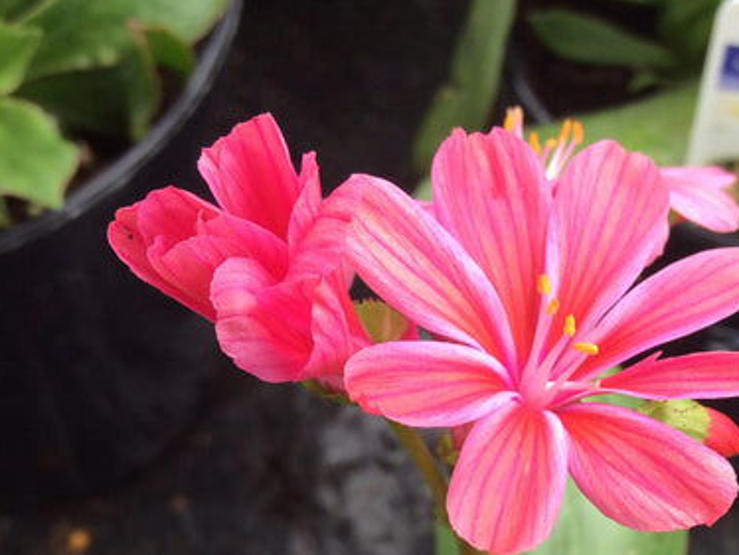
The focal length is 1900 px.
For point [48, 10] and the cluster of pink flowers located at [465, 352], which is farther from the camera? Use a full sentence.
Between the cluster of pink flowers located at [465, 352] and point [48, 10], the one that lies farther from the camera is point [48, 10].
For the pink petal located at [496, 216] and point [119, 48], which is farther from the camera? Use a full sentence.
Between point [119, 48] and the pink petal located at [496, 216], the one that lies farther from the camera is point [119, 48].
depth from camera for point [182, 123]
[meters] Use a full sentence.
Point [182, 123] is at a depth of 0.366 m.
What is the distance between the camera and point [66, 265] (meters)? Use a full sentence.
From the viewpoint of this photo, point [66, 265] is 0.361 m away.
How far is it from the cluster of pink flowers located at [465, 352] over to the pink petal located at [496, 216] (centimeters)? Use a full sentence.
The distance from the cluster of pink flowers located at [465, 352] to the pink petal located at [496, 216] is 1.6 cm.
